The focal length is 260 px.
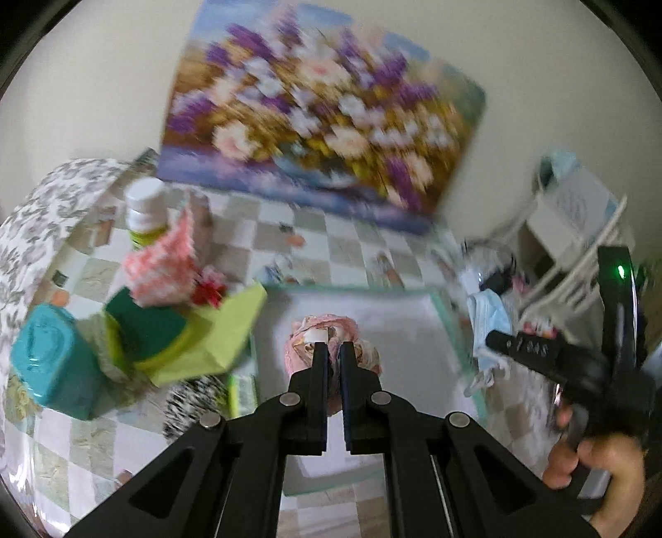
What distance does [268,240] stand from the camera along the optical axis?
0.383m

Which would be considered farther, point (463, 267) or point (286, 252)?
point (463, 267)

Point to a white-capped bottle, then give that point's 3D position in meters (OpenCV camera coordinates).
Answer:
[145,211], at (-0.213, -0.084, 0.227)

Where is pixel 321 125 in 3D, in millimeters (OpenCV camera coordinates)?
(-15, -281, 387)

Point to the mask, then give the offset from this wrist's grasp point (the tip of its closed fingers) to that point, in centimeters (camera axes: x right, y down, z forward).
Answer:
(490, 327), offset (14.5, 0.4, 6.5)

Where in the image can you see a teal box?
[46,364]

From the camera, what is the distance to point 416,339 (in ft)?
1.169

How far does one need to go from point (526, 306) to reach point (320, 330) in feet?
2.416

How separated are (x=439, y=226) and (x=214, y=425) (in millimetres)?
682

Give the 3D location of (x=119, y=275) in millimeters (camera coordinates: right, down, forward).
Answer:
(-277, -13, 250)

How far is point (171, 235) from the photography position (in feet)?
0.886

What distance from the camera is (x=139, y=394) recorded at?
0.606 ft

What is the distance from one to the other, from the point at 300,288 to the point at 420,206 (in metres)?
0.353

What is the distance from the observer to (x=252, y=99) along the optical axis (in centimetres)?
33.6

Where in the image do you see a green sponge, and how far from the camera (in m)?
(141, 327), 0.202 m

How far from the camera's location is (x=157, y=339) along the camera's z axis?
0.668ft

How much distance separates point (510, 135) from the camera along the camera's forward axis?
0.442 metres

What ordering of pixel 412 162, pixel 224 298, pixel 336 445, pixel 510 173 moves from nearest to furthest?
1. pixel 336 445
2. pixel 224 298
3. pixel 412 162
4. pixel 510 173

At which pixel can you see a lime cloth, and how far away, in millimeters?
(224, 331), 252 millimeters

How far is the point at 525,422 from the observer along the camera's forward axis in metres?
0.326

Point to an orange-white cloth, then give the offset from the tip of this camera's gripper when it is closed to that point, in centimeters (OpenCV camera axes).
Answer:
(166,265), offset (-16.7, -5.4, 9.0)

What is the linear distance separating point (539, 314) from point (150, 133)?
109.8cm

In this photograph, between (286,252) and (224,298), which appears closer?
(224,298)
